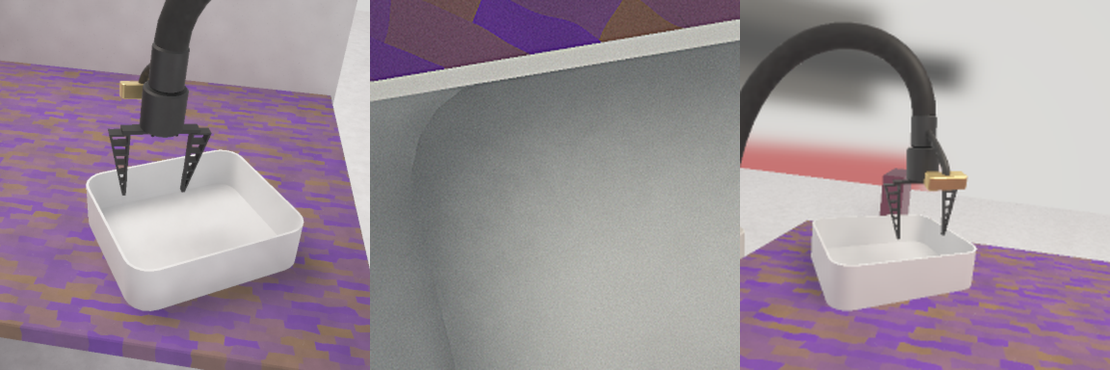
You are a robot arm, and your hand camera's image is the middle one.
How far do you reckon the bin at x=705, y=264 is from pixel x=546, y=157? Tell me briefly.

Just about 57 millimetres.

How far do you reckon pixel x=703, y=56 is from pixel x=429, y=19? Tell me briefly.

Just about 81 millimetres.

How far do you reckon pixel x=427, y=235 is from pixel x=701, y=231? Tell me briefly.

Just about 85 millimetres.

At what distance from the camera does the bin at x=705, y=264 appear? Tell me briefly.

193 millimetres, roughly.

